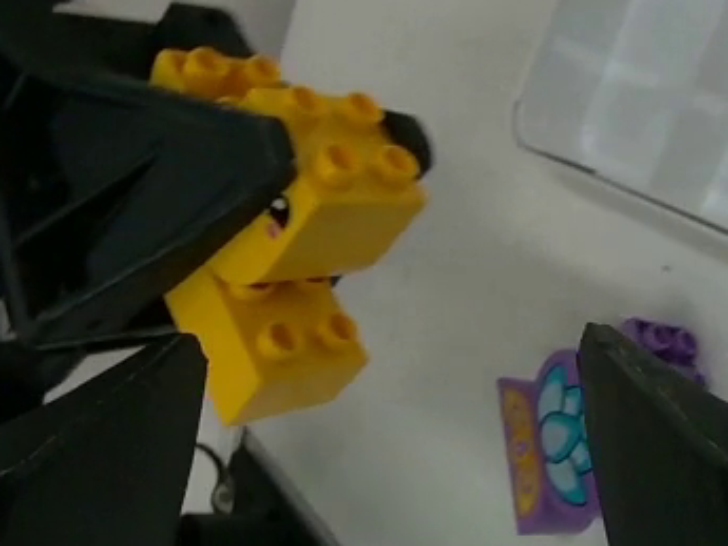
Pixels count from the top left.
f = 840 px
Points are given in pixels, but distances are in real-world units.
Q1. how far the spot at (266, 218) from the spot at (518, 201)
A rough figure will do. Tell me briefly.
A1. 26 centimetres or so.

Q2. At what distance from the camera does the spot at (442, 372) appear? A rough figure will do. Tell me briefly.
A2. Close to 44 centimetres.

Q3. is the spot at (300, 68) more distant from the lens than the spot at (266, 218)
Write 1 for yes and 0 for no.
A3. 1

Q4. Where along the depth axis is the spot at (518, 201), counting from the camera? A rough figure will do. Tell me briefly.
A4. Roughly 40 centimetres.

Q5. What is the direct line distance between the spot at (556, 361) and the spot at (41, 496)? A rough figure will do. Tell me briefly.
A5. 26 centimetres or so.

